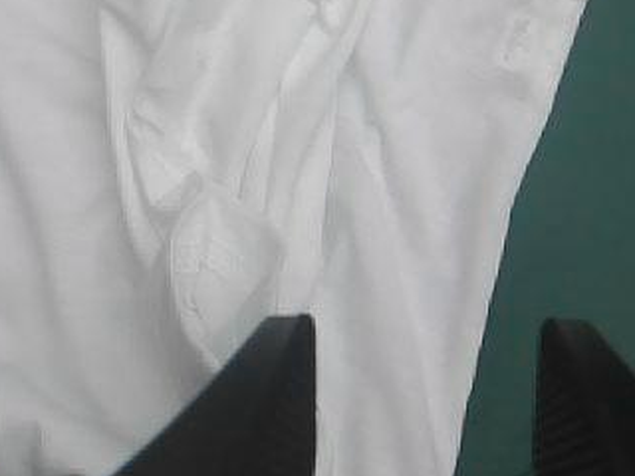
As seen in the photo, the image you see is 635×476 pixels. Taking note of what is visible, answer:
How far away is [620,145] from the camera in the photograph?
1.072ft

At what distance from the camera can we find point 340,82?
1.067 ft

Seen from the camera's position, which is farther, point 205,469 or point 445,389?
point 445,389

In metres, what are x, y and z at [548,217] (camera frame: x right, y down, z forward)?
(0.078, -0.007, 0.328)

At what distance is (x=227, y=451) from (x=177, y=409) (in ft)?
0.813

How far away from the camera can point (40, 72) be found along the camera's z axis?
1.102 ft

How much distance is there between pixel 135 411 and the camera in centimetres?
33.3

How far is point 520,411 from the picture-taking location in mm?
329

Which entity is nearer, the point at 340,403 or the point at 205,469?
the point at 205,469

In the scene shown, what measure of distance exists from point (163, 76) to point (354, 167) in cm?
6.9

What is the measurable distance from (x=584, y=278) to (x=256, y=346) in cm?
23.7

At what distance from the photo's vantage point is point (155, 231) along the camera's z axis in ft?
1.030

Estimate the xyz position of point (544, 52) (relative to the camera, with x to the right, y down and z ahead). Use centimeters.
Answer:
(7.7, -6.3, 32.6)

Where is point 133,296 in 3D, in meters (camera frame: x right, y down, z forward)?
(-0.059, 0.018, 0.333)

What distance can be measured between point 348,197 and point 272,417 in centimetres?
23.1

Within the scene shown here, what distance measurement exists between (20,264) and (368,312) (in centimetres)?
11.4

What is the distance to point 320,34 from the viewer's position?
323 mm

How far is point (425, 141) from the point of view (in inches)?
12.79

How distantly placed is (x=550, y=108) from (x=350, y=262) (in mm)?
86

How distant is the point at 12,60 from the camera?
0.337 metres

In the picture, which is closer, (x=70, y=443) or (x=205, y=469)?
(x=205, y=469)
